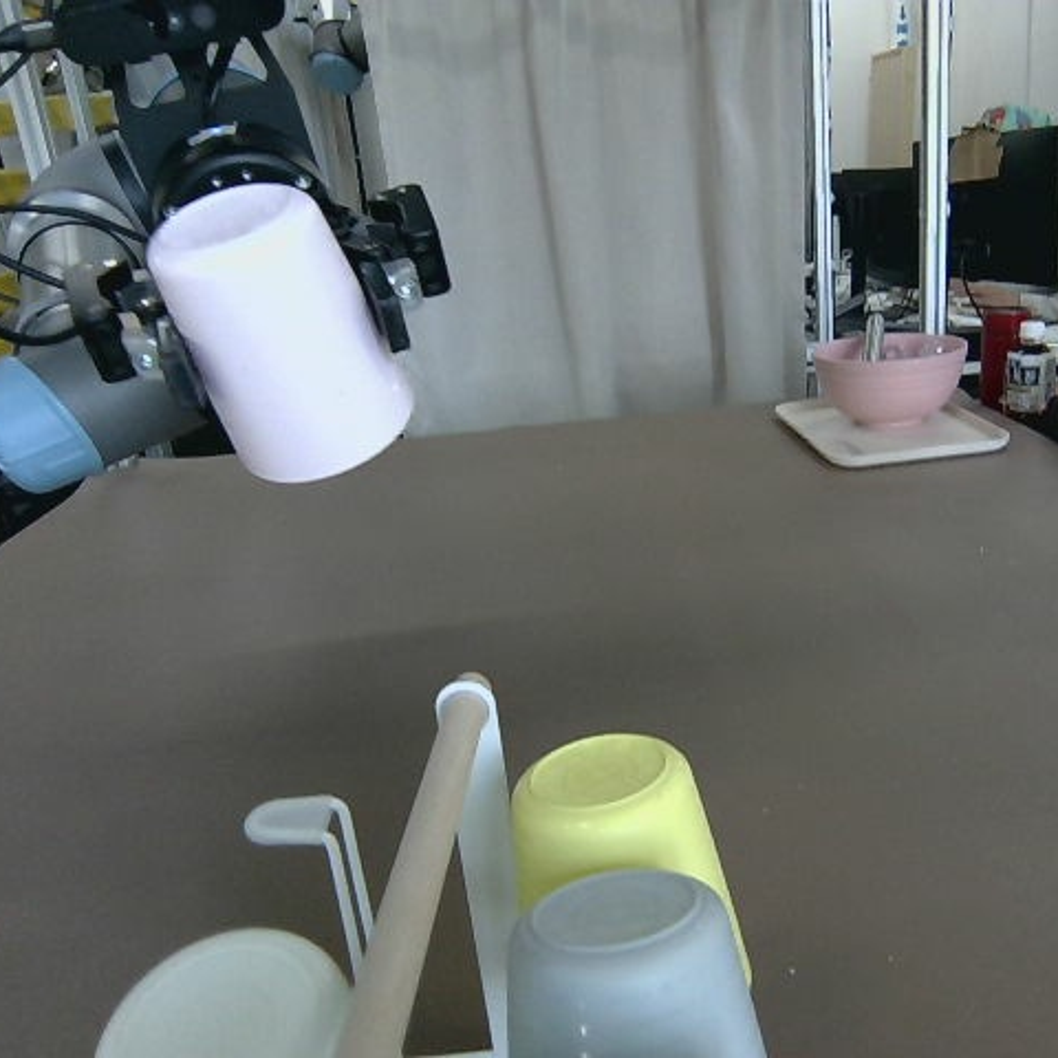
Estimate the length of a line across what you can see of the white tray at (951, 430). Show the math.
Physical size ≈ 25.4 cm
Opposite edges: (793, 431), (1005, 438)
Size in pixels = √((1005 - 793)² + (438 - 431)²) = 212 px
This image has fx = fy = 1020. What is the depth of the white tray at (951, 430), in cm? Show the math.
Depth = focal length · physical size / size in pixels = 1020 · 25.4 / 212 = 122.2 cm
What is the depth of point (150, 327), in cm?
40.7
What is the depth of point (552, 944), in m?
0.25
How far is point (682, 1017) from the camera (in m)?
0.24
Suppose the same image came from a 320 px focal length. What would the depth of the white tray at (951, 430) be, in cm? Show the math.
Depth = focal length · physical size / size in pixels = 320 · 25.4 / 212 = 38.3 cm
